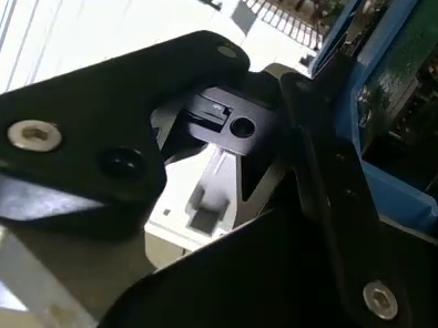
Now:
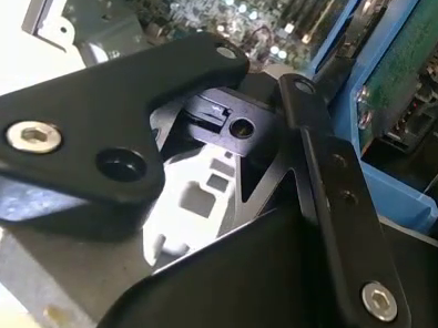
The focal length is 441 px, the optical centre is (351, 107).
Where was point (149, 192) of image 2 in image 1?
on the gripper
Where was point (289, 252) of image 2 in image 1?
on the gripper
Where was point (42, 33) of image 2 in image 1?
out of view
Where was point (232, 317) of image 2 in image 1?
on the gripper
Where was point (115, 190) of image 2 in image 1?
on the gripper
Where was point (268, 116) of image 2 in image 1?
moved
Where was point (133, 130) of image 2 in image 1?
on the gripper
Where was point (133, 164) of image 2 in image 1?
on the gripper
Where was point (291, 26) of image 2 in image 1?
out of view
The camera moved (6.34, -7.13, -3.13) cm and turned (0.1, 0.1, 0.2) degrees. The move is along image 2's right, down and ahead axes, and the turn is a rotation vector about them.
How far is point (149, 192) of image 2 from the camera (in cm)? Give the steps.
Match in image 1: it moves with the camera, so can't triangulate
Estimated depth ≈ 6.7 cm
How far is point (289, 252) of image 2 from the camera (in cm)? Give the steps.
Match in image 1: it moves with the camera, so can't triangulate
Estimated depth ≈ 7.6 cm
